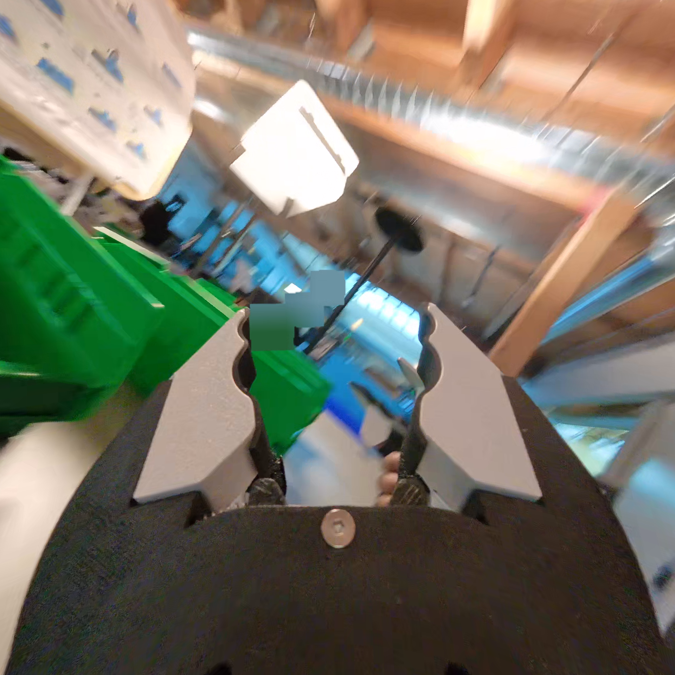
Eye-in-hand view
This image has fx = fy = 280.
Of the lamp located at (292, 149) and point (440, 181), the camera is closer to the lamp located at (292, 149).
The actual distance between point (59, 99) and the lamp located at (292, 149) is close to 420 mm.
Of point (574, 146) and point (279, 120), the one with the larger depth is point (574, 146).
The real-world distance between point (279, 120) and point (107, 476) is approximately 756 mm.
